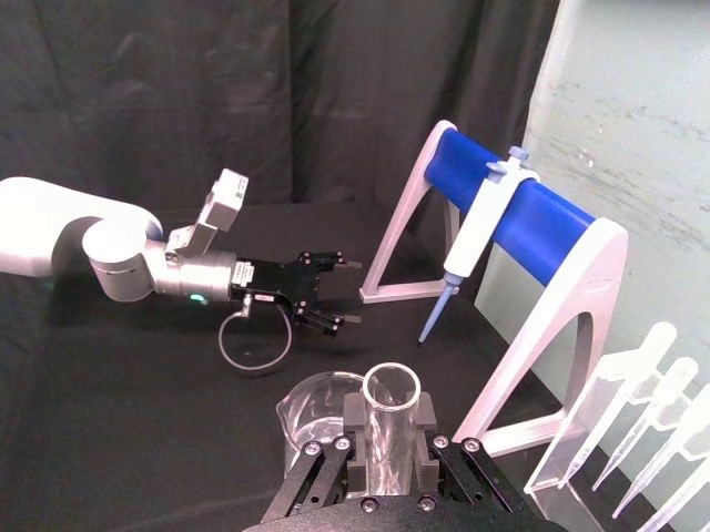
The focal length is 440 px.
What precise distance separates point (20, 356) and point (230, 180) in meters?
0.857

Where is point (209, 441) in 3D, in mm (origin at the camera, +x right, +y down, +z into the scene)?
(-149, 180, 446)

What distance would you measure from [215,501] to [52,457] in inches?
6.52

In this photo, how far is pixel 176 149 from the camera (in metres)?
0.801

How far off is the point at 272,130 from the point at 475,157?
47.2 cm

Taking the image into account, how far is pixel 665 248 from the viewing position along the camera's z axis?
678 millimetres

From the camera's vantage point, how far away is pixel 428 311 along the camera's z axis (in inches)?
26.50

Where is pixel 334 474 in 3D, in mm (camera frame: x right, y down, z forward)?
(-6, 60, 126)

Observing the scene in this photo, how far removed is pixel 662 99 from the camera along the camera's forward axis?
0.658 metres

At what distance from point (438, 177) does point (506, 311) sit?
61.5cm

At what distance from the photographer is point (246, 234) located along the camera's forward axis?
0.806 metres

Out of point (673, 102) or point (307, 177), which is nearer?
point (673, 102)

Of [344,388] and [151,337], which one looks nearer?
[344,388]

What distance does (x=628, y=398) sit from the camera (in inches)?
12.62

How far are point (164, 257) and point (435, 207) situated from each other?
68.5 centimetres

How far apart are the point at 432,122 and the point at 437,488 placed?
85.9 centimetres

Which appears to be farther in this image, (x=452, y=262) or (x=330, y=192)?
(x=330, y=192)

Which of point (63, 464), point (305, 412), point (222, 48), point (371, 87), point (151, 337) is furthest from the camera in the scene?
point (371, 87)

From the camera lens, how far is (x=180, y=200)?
86.0cm

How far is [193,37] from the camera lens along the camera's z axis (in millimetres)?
709

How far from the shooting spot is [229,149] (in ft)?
2.707

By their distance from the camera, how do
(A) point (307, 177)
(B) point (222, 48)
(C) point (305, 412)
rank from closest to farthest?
(C) point (305, 412) < (B) point (222, 48) < (A) point (307, 177)

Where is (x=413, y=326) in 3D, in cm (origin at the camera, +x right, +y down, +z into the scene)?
(8.6, 8.7, 63.9)
